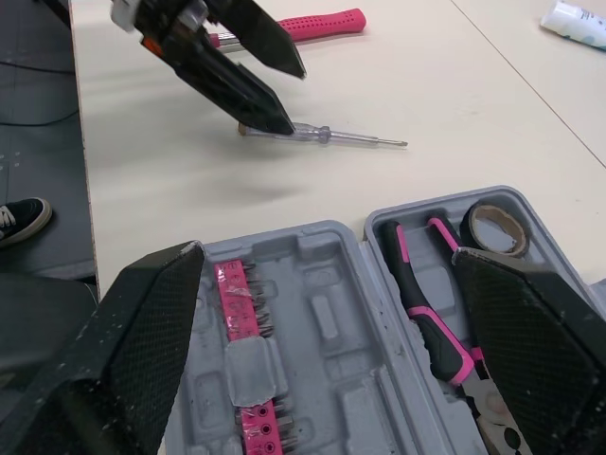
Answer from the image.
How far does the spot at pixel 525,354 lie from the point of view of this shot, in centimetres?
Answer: 7cm
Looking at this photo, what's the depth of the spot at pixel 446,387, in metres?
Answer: 0.20m
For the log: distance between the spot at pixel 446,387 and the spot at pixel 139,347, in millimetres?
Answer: 181mm
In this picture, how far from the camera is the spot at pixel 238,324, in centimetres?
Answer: 20cm
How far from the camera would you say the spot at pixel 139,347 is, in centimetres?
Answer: 6cm
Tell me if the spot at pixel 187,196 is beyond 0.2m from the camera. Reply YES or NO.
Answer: YES
